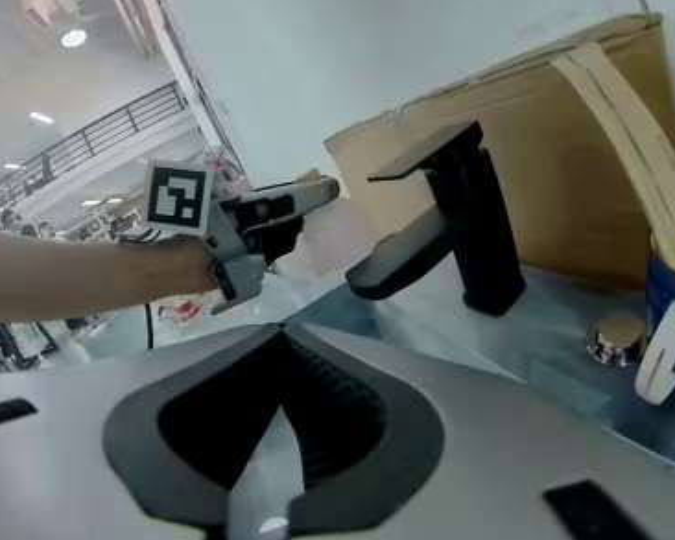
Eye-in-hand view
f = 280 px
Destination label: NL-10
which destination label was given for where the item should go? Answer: The destination label is NL-10.
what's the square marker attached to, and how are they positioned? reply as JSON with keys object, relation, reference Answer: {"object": "black and white square marker", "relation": "on", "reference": "device worn on the person's hand"}
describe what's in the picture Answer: A wrist-camera view past a grey and black gripper shows a black faucet in front of a piece of cardboard, with a person's arm wearing a device with a square marker reaching in from the left.
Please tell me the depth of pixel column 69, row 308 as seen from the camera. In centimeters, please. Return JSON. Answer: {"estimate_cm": 21.4}
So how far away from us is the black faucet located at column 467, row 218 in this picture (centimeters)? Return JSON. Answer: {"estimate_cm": 21.4}
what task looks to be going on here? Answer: reaching toward a faucet, maybe to operate it
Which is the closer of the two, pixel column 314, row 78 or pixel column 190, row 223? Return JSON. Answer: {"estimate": "pixel column 190, row 223"}
